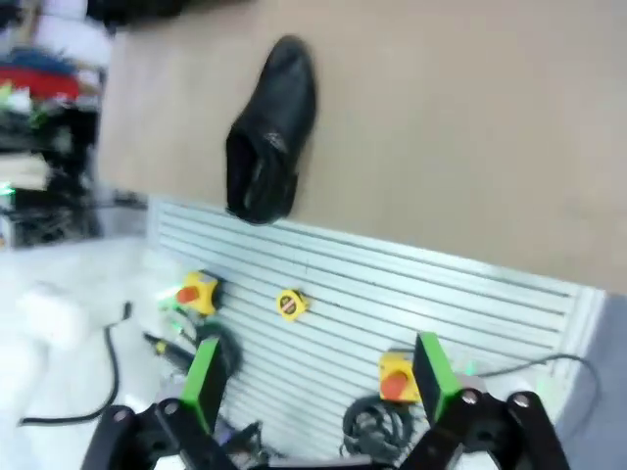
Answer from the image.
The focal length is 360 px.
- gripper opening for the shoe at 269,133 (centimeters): 10.4
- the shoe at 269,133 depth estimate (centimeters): 44.3
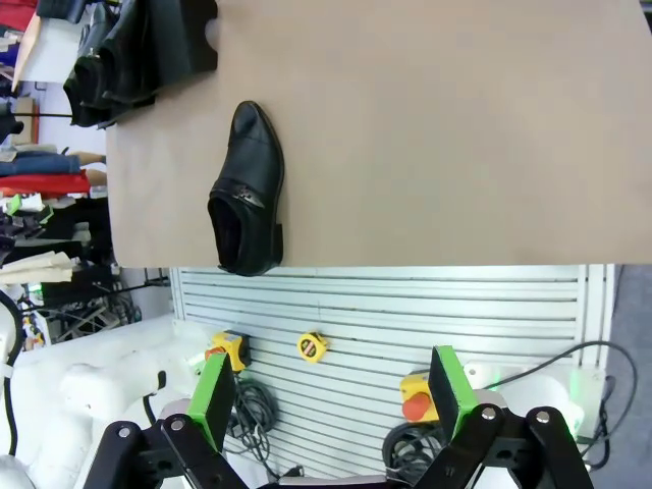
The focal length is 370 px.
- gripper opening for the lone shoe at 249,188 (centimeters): 10.4
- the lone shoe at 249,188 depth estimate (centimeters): 52.3
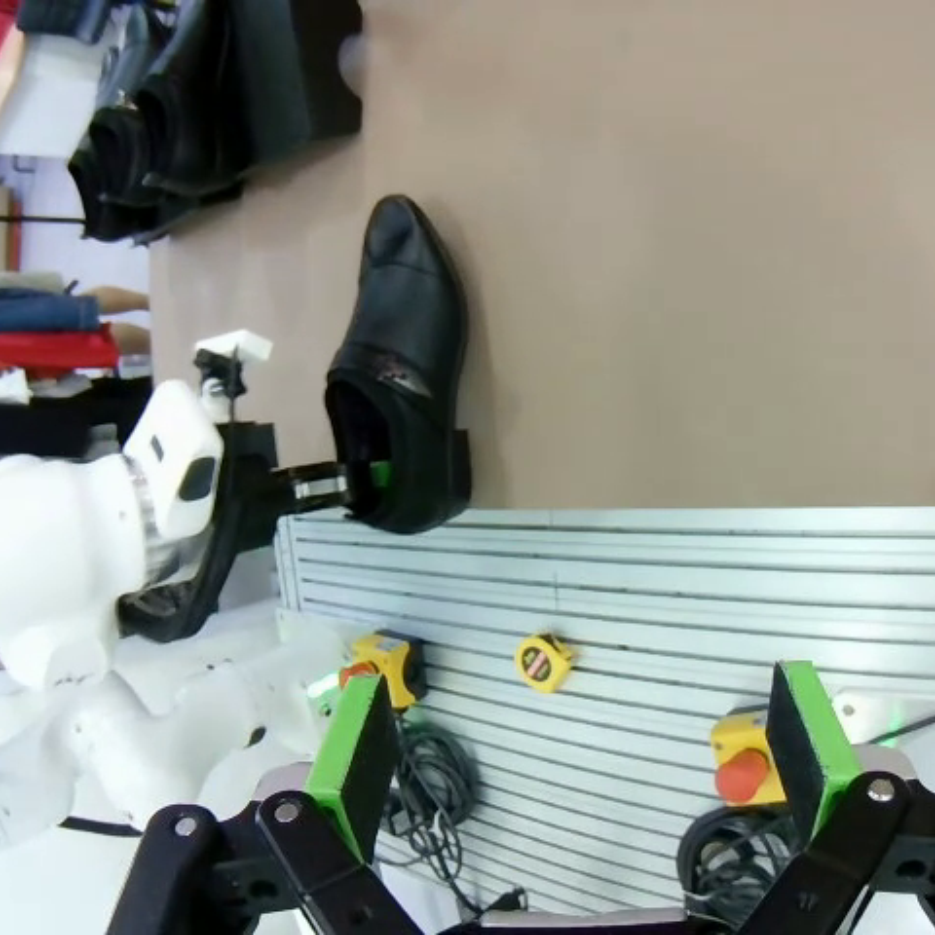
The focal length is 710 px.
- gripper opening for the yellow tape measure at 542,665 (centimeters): 6.2
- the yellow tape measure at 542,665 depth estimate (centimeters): 73.6
